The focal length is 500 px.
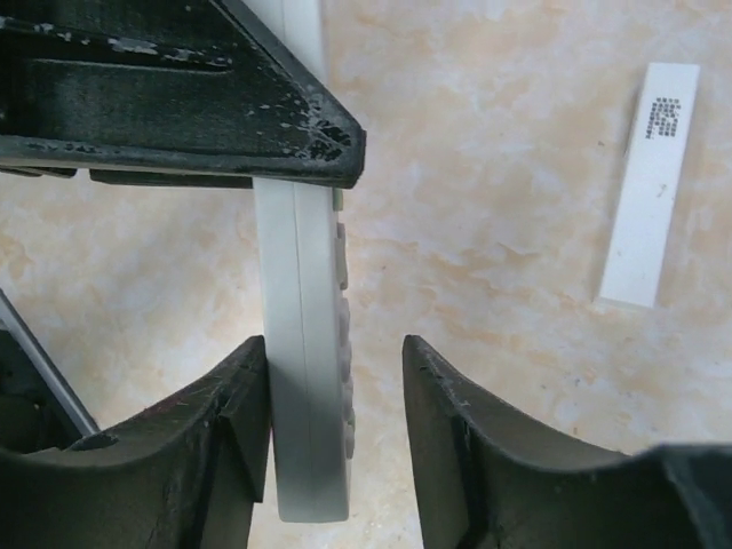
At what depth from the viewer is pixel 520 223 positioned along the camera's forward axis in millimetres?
332

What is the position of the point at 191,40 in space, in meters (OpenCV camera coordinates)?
(-0.037, -0.050, 0.104)

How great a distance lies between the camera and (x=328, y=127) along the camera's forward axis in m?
0.112

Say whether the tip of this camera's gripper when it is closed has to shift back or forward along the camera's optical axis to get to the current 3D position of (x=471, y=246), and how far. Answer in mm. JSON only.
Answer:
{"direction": "forward", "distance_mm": 189}

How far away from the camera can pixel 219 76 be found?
10.6 cm

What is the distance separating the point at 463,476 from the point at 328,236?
0.219 ft

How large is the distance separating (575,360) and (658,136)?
0.464ft

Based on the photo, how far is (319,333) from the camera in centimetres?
12.6

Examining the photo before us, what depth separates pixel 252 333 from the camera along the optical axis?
36.8cm

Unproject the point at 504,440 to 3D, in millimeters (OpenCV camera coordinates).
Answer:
(21, 25, 74)

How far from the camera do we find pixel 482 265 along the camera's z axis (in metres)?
0.333

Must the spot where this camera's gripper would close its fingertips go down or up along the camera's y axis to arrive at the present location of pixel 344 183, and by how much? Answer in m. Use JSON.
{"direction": "up", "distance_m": 0.043}

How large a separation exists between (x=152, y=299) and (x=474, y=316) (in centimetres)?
25.7

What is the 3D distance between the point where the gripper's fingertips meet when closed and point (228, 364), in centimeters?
4.2

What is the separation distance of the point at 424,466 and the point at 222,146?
83mm

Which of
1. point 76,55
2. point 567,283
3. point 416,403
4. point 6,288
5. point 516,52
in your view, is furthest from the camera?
point 6,288

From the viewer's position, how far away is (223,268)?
388mm

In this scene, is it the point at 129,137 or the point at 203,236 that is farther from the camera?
the point at 203,236

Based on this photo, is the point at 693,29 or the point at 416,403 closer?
the point at 416,403

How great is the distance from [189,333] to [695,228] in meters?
0.355

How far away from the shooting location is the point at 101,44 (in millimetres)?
97

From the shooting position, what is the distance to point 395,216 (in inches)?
14.09

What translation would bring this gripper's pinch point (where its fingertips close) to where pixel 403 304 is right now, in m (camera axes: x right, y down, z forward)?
(0.034, -0.001, 0.193)

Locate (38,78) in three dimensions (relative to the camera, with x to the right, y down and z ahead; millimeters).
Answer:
(-67, -40, 98)

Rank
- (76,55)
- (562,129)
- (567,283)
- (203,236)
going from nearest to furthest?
(76,55) → (567,283) → (562,129) → (203,236)

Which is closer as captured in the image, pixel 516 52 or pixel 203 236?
pixel 516 52

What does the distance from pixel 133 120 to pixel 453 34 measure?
336 millimetres
